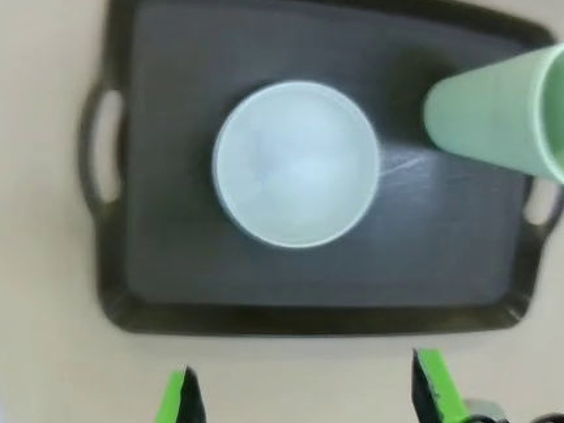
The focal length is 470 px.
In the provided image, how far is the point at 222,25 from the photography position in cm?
34.3

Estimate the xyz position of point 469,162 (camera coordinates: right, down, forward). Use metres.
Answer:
(0.179, -0.046, 0.428)

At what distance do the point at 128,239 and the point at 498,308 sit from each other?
0.365 metres

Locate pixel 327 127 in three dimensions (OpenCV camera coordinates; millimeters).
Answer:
(36, -66, 367)

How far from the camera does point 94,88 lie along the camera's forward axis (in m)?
0.328

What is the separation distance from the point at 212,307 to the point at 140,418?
0.134 meters

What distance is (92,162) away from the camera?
1.111 feet

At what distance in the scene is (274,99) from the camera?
357 mm

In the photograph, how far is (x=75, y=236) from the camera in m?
0.347

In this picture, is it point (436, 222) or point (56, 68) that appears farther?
point (436, 222)

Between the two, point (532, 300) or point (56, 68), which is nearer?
point (56, 68)

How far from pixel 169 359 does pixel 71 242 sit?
13.3cm

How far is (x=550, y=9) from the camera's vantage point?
43.1cm

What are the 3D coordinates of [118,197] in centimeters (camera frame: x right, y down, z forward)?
(-12.6, -1.0, 35.0)

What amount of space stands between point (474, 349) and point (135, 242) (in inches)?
14.51

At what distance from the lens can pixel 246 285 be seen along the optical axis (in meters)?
0.392

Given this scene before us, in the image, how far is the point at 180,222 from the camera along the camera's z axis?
0.367m

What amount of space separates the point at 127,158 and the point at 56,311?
14.1cm

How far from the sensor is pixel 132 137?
0.344 metres

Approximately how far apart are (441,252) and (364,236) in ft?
0.286
